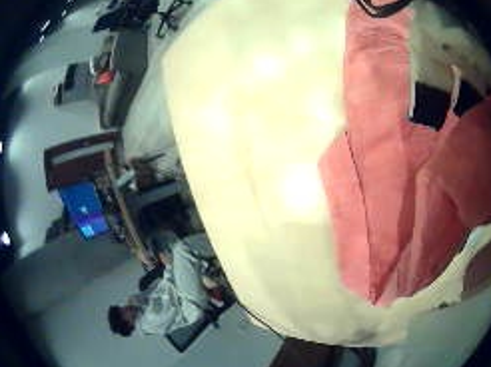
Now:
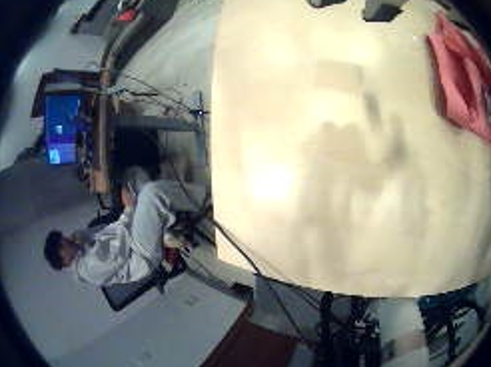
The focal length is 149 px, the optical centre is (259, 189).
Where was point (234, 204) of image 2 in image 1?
[253, 301]
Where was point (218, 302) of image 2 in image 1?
hidden
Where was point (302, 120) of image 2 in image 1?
[283, 270]
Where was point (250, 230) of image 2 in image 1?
[269, 315]
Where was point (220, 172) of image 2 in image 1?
[237, 284]
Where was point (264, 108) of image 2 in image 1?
[252, 256]
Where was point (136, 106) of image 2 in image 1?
[149, 160]
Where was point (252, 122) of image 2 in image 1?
[247, 263]
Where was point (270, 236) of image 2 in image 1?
[283, 319]
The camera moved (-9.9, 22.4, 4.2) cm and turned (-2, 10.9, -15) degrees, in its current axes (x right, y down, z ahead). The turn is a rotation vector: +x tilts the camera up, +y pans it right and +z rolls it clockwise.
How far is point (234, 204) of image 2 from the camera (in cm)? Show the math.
Same point in image 1: (253, 301)
Lens distortion: too large to triangulate
Estimated depth ~ 27.2 cm
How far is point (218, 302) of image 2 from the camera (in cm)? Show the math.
Same point in image 1: hidden, so can't triangulate
Estimated depth ~ 128.8 cm
